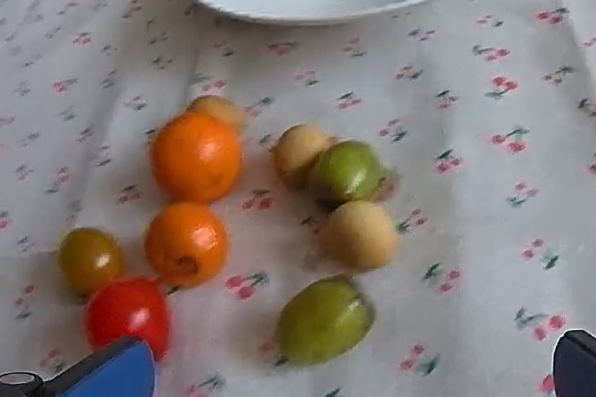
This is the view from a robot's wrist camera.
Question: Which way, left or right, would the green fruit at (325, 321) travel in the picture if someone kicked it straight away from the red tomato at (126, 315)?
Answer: Right.

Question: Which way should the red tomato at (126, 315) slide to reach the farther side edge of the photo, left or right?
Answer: Right.

